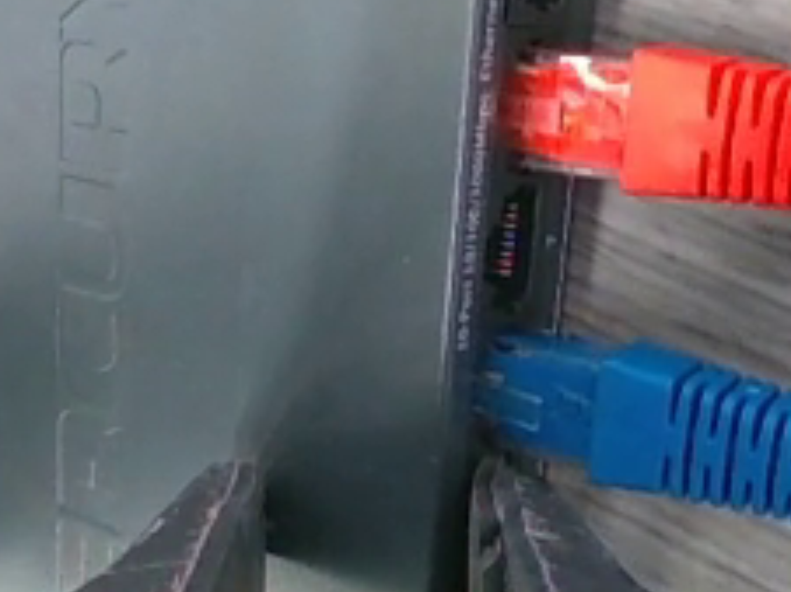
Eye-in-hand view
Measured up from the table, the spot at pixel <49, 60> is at 3 centimetres.
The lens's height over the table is 13 centimetres.
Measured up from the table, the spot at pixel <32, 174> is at 3 centimetres.
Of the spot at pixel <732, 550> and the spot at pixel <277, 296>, the spot at pixel <732, 550> is lower.
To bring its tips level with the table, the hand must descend 2 centimetres.
